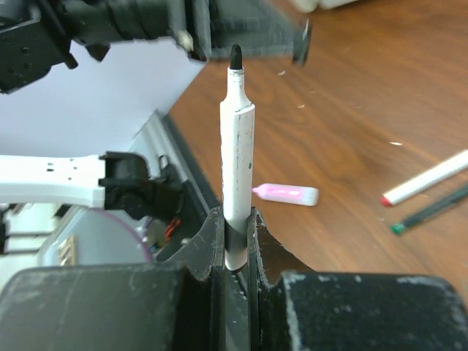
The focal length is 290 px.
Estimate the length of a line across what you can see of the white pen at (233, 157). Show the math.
Physical span ~ 1.2 cm
Opposite edges: (221, 157), (252, 157)
Span in the image = 252 - 221 = 31 px
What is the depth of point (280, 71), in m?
0.48
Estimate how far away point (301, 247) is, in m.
0.35
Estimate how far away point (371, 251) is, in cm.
30.2
